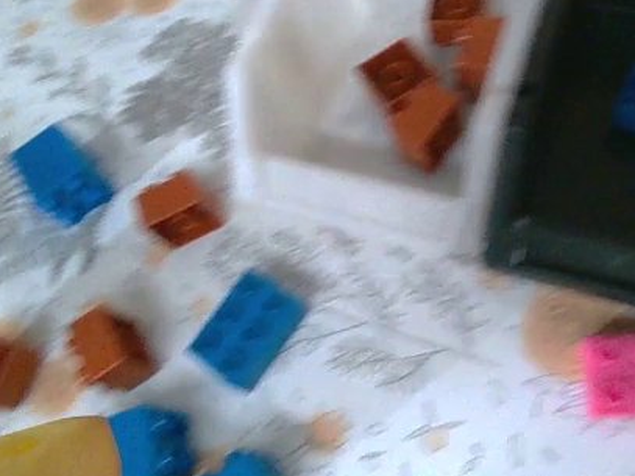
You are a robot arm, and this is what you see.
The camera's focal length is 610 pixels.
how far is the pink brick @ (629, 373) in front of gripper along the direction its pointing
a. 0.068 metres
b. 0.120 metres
b.
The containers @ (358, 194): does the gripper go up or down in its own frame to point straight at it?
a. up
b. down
b.
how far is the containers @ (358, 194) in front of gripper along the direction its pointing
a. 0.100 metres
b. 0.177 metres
b.
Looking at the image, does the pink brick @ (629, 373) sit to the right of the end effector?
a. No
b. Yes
b.
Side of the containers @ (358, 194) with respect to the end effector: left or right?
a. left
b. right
a.
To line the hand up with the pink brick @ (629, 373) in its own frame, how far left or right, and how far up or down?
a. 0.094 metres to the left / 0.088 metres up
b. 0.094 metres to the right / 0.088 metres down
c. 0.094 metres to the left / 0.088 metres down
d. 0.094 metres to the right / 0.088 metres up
b.
